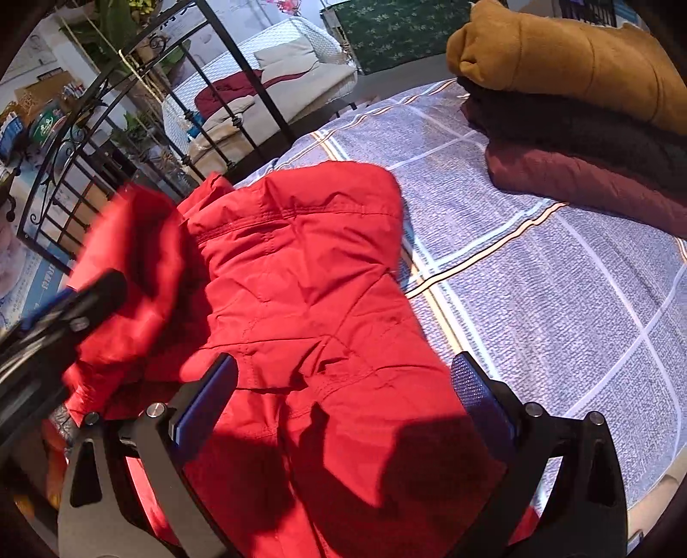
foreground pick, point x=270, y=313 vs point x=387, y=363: point x=387, y=363
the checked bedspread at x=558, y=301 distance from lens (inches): 6.0
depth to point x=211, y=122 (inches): 43.5
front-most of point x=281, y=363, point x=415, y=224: point x=281, y=363
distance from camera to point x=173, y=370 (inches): 7.6
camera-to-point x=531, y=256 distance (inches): 7.0
